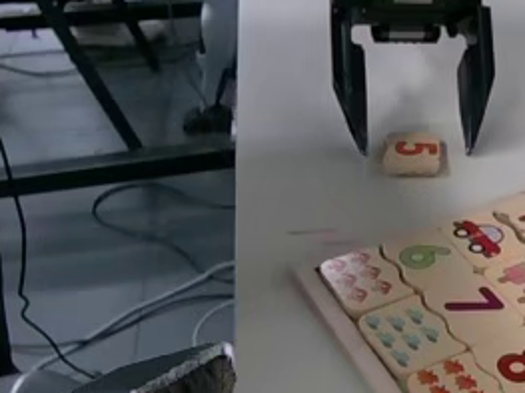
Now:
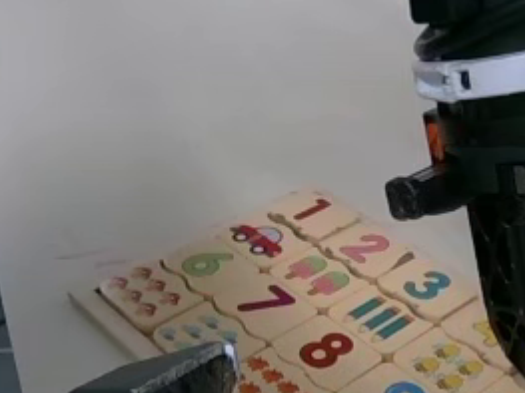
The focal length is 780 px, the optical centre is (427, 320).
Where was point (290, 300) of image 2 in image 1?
[499, 305]
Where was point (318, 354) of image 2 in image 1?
[516, 366]
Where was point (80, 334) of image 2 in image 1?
[295, 311]
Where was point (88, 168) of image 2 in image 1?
[334, 149]
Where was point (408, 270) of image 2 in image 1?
out of view
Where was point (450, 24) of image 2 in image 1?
moved
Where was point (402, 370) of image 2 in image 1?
out of view
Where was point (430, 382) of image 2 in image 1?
out of view
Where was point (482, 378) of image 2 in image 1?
out of view
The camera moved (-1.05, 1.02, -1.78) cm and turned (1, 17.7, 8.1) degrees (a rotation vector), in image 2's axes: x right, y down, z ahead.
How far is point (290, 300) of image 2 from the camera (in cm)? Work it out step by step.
Same point in image 1: (499, 305)
Lens distortion: small
Corrected for the turn = (499, 305) rotated by (-1, -17.7, -8.1) degrees = (254, 326)
Shift in x = 254 − 290 = -36 px
Pixels from centre = 254 − 427 = -173 px
Depth = (focal length × move right − pixels from centre × move ahead) / shift = (780 × (-1.05) − (-173) × (-1.78)) / (-36) = (-819 − 307.94) / (-36) = -1126.94 / (-36) = 31.3 cm
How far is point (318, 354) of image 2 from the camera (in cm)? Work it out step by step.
Same point in image 1: (516, 366)
Lens distortion: small
Corrected for the turn = (516, 366) rotated by (-1, -17.7, -8.1) degrees = (280, 384)
Shift in x = 280 − 318 = -38 px
Pixels from centre = 280 − 427 = -147 px
Depth = (focal length × move right − pixels from centre × move ahead) / shift = (780 × (-1.05) − (-147) × (-1.78)) / (-38) = (-819 − 261.66) / (-38) = -1080.66 / (-38) = 28.4 cm
